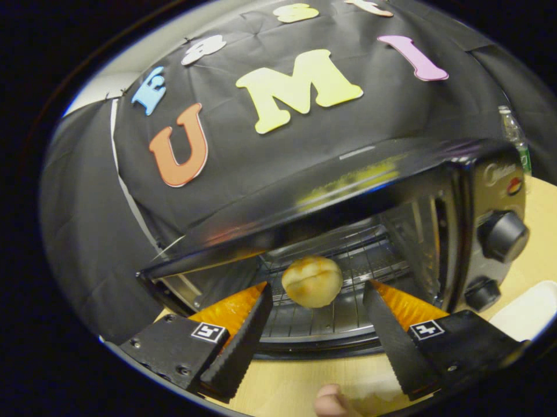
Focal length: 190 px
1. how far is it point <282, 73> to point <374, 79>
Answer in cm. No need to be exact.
About 30 cm
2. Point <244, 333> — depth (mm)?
About 80 mm
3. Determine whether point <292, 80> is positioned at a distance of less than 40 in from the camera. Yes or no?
Yes
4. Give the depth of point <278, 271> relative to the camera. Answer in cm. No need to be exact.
About 32 cm
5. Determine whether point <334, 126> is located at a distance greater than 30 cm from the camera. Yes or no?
Yes
